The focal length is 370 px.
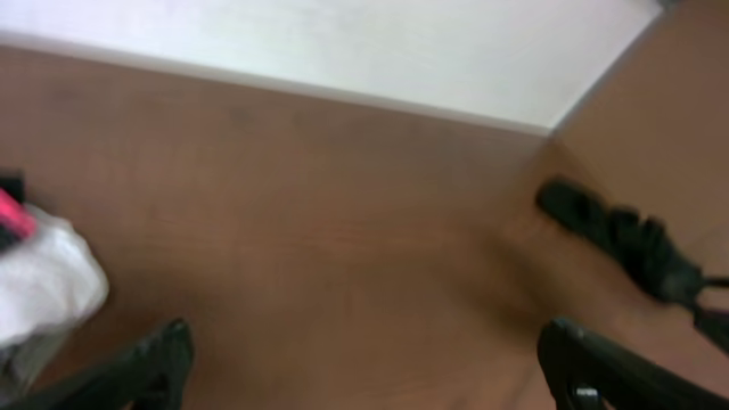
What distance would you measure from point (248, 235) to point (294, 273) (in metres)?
0.064

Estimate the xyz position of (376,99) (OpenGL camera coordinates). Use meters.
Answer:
(0.018, 0.208, -0.730)

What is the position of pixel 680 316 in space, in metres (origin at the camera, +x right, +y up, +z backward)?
(0.571, -0.202, -0.666)

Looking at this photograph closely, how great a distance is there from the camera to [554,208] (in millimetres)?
711

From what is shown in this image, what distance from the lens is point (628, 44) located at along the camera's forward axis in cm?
88.7

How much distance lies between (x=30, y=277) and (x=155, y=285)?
0.333 feet

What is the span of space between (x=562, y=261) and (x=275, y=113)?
0.526m

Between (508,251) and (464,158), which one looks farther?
(464,158)

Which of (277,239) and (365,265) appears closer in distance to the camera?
(277,239)

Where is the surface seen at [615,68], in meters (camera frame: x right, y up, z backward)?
(0.616, 0.338, -0.908)

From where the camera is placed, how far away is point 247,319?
33.2 cm

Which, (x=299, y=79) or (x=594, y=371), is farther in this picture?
(x=299, y=79)

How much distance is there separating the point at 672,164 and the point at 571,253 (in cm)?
39.5

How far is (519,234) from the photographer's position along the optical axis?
622 mm

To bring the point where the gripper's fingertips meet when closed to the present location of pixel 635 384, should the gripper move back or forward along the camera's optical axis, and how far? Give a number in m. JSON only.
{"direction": "back", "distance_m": 0.032}

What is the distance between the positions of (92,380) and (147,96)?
19.62 inches

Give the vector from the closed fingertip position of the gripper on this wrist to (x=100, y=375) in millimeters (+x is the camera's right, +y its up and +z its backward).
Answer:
(-46, 4, 31)

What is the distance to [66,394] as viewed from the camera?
58 mm

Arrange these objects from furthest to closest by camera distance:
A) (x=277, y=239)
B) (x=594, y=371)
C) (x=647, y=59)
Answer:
1. (x=647, y=59)
2. (x=277, y=239)
3. (x=594, y=371)

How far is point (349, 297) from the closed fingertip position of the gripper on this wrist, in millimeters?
306

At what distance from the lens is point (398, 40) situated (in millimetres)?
651

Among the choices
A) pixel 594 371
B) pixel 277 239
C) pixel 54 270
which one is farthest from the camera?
pixel 277 239

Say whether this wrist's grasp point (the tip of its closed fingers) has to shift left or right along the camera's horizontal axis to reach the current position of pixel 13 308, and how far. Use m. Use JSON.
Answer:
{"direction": "left", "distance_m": 0.198}

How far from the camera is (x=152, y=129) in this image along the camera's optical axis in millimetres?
435

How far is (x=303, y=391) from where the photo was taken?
311 mm

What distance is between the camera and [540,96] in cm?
92.0

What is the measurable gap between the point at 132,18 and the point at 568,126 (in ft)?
3.308
